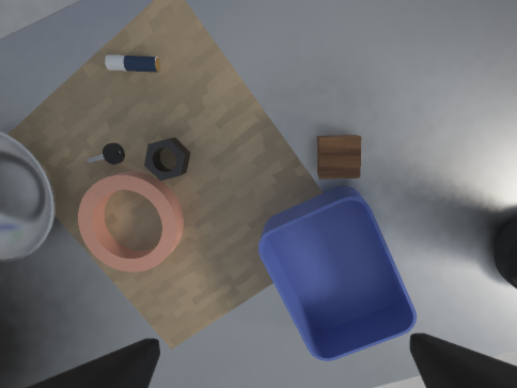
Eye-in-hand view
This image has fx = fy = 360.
### In the end effector's frame, what is the left/right and up/down move toward the key?
left by 18.0 centimetres, up by 1.6 centimetres

### In the end effector's frame, what is the left/right and up/down move toward the nut?
left by 12.7 centimetres, up by 0.8 centimetres

### In the end effector's frame, what is the left/right and up/down move toward the cube?
right by 5.5 centimetres, up by 1.9 centimetres

### In the end effector's frame, what is the left/right and up/down move toward the battery?
left by 14.2 centimetres, up by 10.5 centimetres

### If I wanted my jaws lined up with the roll of tape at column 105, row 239, how far would I slide sideways?
left by 19.1 centimetres

### Is 50 centimetres more than the distance from the fingertips to the spot at column 469, row 71? (yes/no)
yes

### Is the bowl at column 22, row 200 left or right of the robot hand?
left

### Give the lateral move that would center the gripper on the bin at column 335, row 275.
right by 6.3 centimetres

